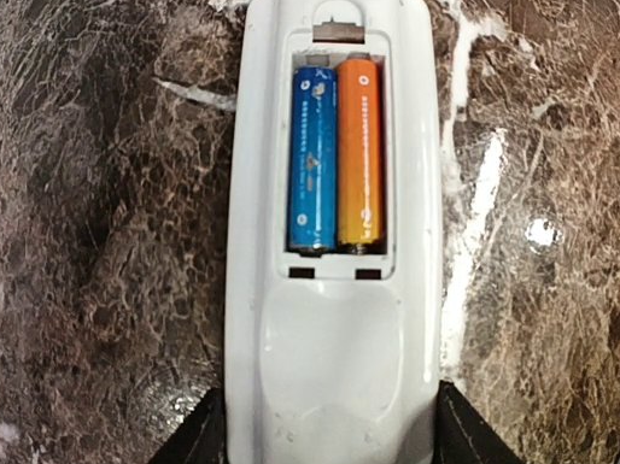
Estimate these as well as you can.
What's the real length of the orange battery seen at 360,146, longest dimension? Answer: 4.4 cm or so.
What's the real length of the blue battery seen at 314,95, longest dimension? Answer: 4.2 cm or so.
